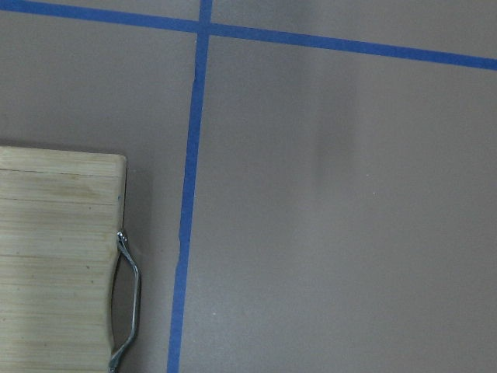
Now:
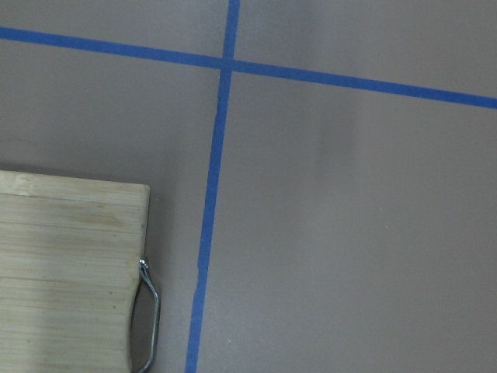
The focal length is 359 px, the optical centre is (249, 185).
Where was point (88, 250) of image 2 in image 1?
[63, 223]
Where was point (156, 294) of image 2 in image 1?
[136, 267]
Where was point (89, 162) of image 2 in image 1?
[62, 133]
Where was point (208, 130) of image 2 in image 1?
[186, 97]
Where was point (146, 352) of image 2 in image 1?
[128, 328]
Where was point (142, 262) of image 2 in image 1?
[120, 234]
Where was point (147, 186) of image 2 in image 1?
[123, 156]
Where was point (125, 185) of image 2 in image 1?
[99, 155]
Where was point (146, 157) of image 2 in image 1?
[121, 127]
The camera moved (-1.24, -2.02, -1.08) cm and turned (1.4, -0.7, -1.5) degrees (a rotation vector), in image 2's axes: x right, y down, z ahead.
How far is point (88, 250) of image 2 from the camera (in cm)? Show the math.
Same point in image 1: (63, 223)
Lens distortion: small
Corrected for the turn = (63, 223) rotated by (-1.4, 0.7, 1.5) degrees = (67, 227)
Disparity in y = 227 - 250 = -23 px
Pixels from centre = 227 - 185 = 42 px
Depth = (focal length * move down - pixels from centre * move ahead) / disparity = (359 * (-2.02) - 42 * (-1.08)) / (-23) = (-725.18 - (-45.36)) / (-23) = -679.82 / (-23) = 29.6 cm
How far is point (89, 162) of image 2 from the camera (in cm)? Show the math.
Same point in image 1: (62, 133)
Lens distortion: small
Corrected for the turn = (62, 133) rotated by (-1.4, 0.7, 1.5) degrees = (69, 137)
Disparity in y = 137 - 162 = -25 px
Pixels from centre = 137 - 185 = -48 px
Depth = (focal length * move down - pixels from centre * move ahead) / disparity = (359 * (-2.02) - (-48) * (-1.08)) / (-25) = (-725.18 - 51.84) / (-25) = -777.02 / (-25) = 31.1 cm
